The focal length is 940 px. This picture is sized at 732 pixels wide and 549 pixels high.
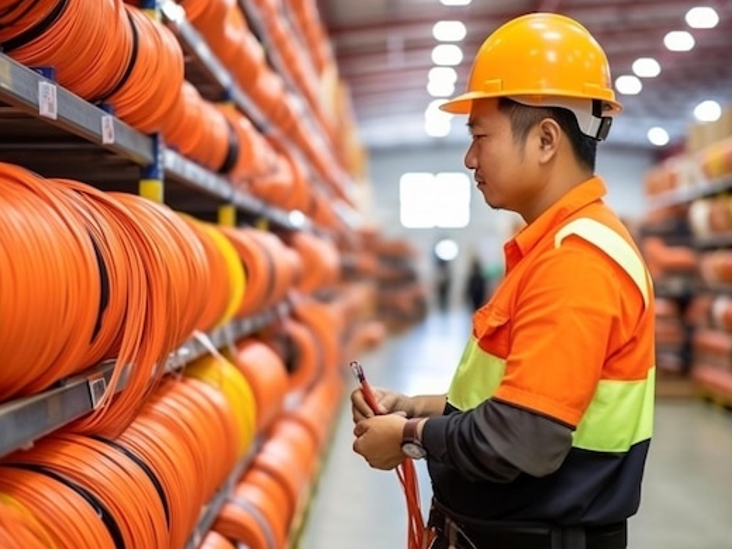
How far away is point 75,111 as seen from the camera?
2.19 metres

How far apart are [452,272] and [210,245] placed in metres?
27.3

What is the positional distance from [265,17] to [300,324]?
2001 mm

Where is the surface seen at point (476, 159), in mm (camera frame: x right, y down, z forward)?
(254, -264, 2168)

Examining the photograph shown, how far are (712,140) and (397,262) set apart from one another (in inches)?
538

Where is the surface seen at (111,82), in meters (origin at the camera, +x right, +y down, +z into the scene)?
(-0.69, -0.52, 2.54)

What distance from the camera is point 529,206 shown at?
2152 mm

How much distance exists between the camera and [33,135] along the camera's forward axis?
274 cm

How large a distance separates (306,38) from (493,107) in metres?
6.65

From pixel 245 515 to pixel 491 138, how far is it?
6.80ft

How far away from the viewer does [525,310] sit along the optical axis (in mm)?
1902

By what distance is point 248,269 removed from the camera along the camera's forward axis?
4016 mm

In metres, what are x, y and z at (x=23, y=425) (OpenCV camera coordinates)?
(-0.61, 0.27, 1.66)

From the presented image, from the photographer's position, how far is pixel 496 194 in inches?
84.6

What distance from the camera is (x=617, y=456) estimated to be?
80.4 inches

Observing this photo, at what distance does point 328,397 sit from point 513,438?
552 centimetres

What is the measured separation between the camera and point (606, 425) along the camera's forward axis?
201cm

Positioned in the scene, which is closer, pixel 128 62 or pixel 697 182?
pixel 128 62

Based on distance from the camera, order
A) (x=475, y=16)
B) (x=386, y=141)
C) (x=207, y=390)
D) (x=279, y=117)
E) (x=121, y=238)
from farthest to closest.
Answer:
(x=386, y=141) > (x=475, y=16) > (x=279, y=117) > (x=207, y=390) > (x=121, y=238)

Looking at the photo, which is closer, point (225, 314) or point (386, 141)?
point (225, 314)

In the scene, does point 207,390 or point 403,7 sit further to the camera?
point 403,7

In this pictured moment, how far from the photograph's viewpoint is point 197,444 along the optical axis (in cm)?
286

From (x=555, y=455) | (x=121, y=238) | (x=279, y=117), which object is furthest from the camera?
(x=279, y=117)
